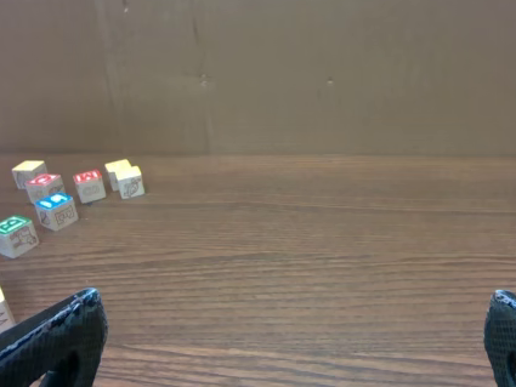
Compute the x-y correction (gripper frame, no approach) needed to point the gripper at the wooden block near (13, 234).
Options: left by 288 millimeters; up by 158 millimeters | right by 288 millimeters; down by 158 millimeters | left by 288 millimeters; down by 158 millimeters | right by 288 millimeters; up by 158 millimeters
left by 288 millimeters; down by 158 millimeters
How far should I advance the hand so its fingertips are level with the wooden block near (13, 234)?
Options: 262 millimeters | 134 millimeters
262 millimeters
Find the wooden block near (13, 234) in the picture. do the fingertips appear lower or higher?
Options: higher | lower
lower
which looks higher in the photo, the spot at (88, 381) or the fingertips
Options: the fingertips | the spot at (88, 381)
the fingertips
